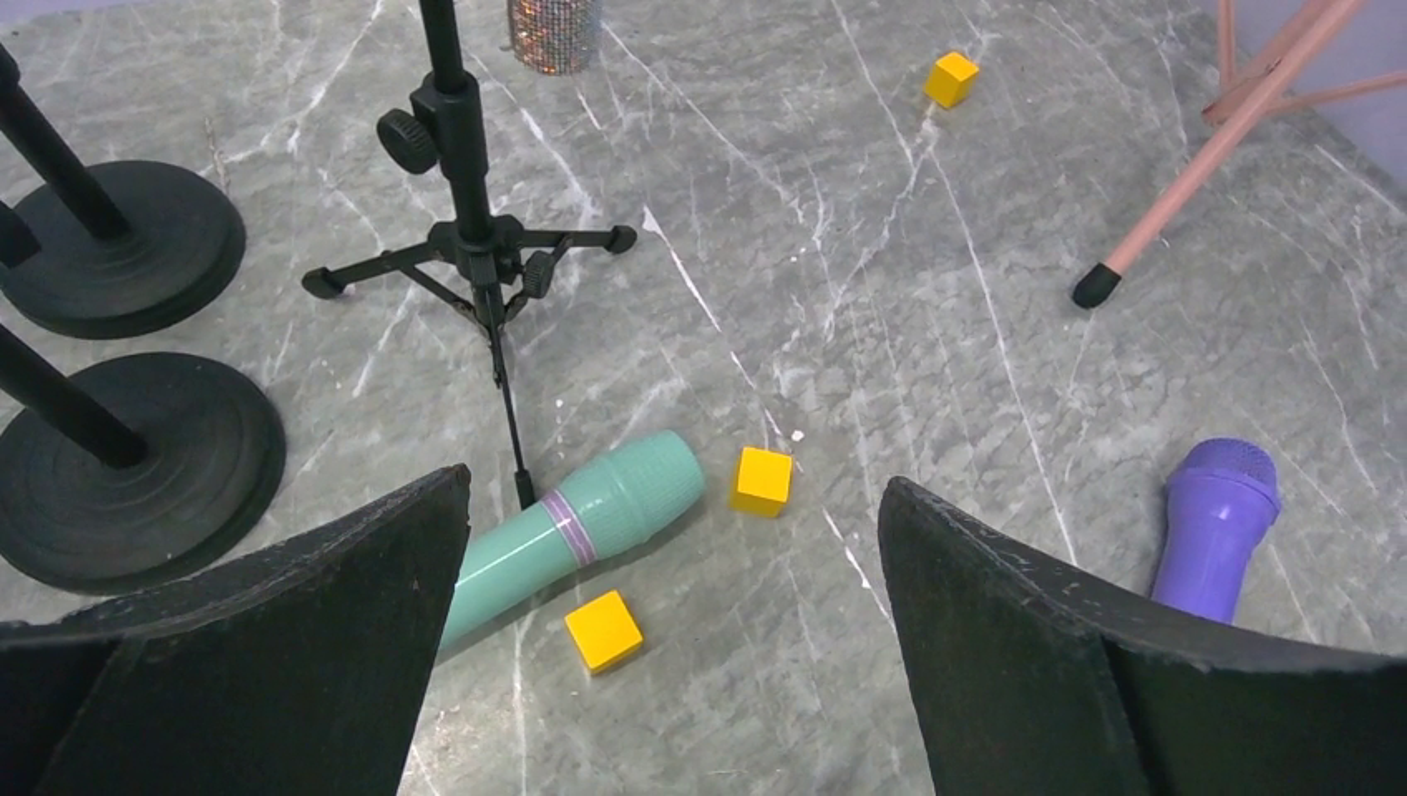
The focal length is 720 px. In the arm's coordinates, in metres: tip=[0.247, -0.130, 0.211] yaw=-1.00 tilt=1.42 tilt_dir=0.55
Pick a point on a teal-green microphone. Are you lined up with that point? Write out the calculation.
Teal-green microphone: at (637, 485)
Where the gripper would land if lowered vertically: (622, 658)
Error right in the image ≈ 0.002 m
Error up in the image ≈ 0.069 m
Image right, in the arm's axes = (cos(yaw), sin(yaw)) = (cos(-1.00), sin(-1.00)) = (0.540, -0.841)
Image up, in the arm's axes = (-sin(yaw), cos(yaw)) = (0.841, 0.540)
Move = error right × image right + error up × image up = 0.002 × (0.540, -0.841) + 0.069 × (0.841, 0.540) = (0.059, 0.036) m
Goal = tip + move = (0.247, -0.130) + (0.059, 0.036) = (0.306, -0.094) m
Distance to move = √(0.059² + 0.036²) = 0.069 m
Lined up (within 0.02 m)? 0.069 ≥ 0.02, so no
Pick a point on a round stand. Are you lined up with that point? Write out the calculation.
Round stand: at (95, 289)
Where the gripper would land if lowered vertically: (622, 658)
Error right in the image ≈ -0.271 m
Error up in the image ≈ 0.163 m
Image right, in the arm's axes = (cos(yaw), sin(yaw)) = (cos(-1.00), sin(-1.00)) = (0.540, -0.841)
Image up, in the arm's axes = (-sin(yaw), cos(yaw)) = (0.841, 0.540)
Move = error right × image right + error up × image up = -0.271 × (0.540, -0.841) + 0.163 × (0.841, 0.540) = (-0.009, 0.316) m
Goal = tip + move = (0.247, -0.130) + (-0.009, 0.316) = (0.238, 0.186) m
Distance to move = √((-0.009)² + 0.316²) = 0.316 m
Lined up (within 0.02 m)? 0.316 ≥ 0.02, so no
